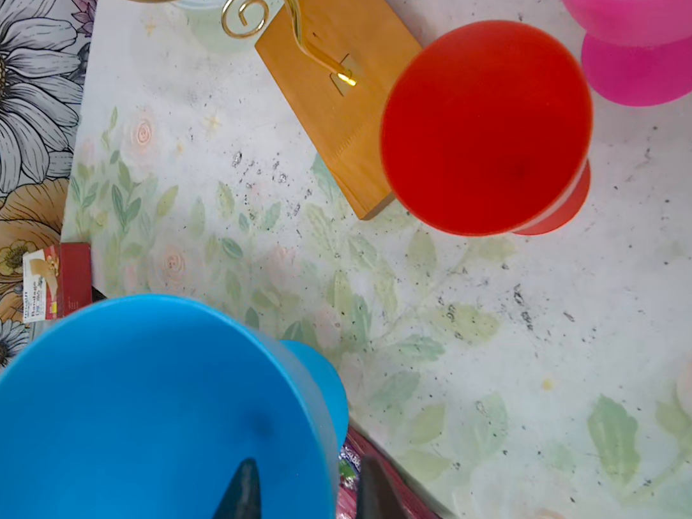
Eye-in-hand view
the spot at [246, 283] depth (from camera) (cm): 47.2
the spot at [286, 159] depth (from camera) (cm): 43.7
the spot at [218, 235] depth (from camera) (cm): 49.1
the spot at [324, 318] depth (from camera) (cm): 42.2
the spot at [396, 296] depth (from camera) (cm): 38.3
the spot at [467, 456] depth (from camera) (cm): 36.0
